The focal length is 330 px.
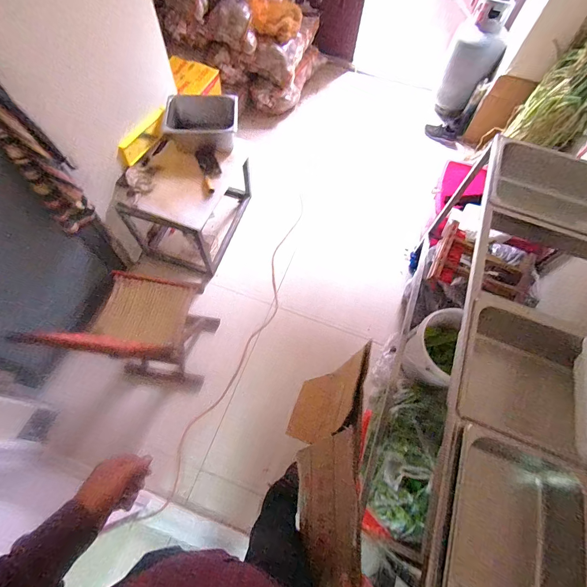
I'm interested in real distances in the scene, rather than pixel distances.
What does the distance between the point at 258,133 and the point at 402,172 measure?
40.31 inches

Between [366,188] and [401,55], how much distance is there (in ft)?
3.458

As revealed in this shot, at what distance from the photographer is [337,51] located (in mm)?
2282

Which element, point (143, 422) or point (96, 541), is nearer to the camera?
point (96, 541)

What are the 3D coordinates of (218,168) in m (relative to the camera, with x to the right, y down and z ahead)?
(-0.335, -0.559, 1.457)

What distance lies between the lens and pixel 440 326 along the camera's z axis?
1380 millimetres

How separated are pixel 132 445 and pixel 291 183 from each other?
1.614 meters

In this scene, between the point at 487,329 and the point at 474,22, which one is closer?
the point at 487,329

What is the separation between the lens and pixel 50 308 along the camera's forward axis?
4.383 ft

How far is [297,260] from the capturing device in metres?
1.756

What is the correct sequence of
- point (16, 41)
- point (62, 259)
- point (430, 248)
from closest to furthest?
point (16, 41), point (62, 259), point (430, 248)

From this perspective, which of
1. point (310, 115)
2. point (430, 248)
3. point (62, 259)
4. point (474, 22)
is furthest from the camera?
point (310, 115)

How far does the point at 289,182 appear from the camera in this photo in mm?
2043

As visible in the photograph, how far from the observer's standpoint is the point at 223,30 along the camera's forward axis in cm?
186.0

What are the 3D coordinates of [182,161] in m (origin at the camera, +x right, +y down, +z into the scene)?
(-0.496, -0.590, 1.461)

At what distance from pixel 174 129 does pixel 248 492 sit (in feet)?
5.211

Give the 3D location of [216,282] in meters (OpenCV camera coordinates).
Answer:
(-0.396, -0.059, 1.678)

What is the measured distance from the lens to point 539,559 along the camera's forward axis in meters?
0.679

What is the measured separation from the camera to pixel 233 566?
0.584m

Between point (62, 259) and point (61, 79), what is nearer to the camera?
point (61, 79)

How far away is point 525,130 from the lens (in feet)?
5.515

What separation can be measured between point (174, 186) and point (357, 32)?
1.772 metres

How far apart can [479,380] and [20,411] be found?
1604 mm
